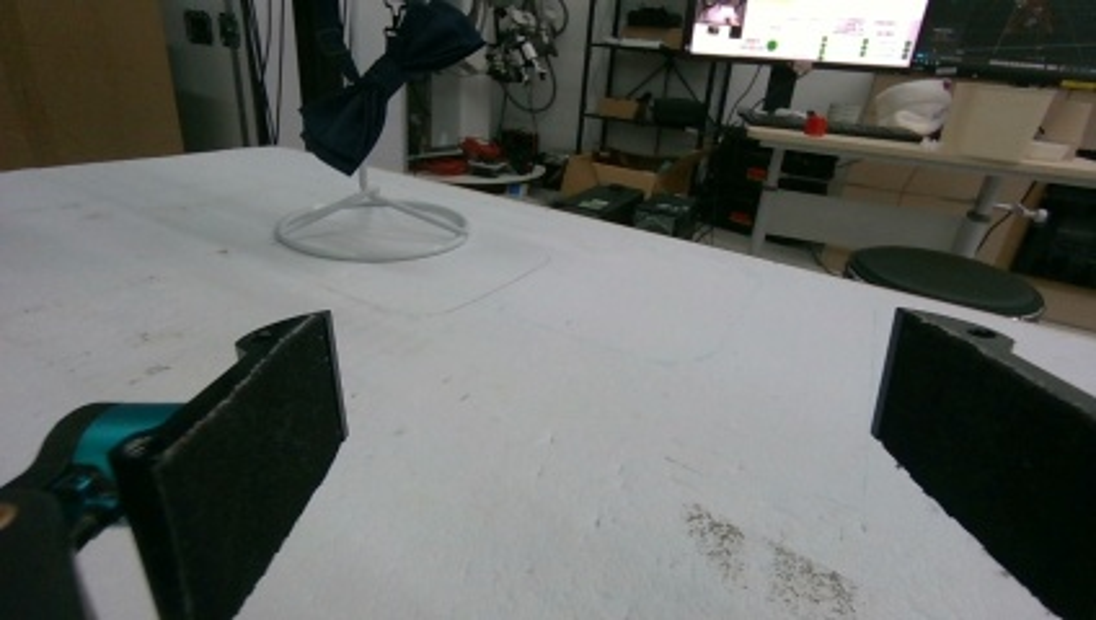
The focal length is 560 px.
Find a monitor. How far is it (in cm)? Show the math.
Pixel: (843, 32)
Opposite edges: (686, 34), (916, 34)
Apparent size = 916 - 686 = 230 px
Real size ~ 58.3 cm
Depth = focal length * real size / apparent size = 560 * 58.3 / 230 = 141.9 cm
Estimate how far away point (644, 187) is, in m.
2.508
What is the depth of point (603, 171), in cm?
263.4
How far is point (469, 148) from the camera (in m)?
3.052
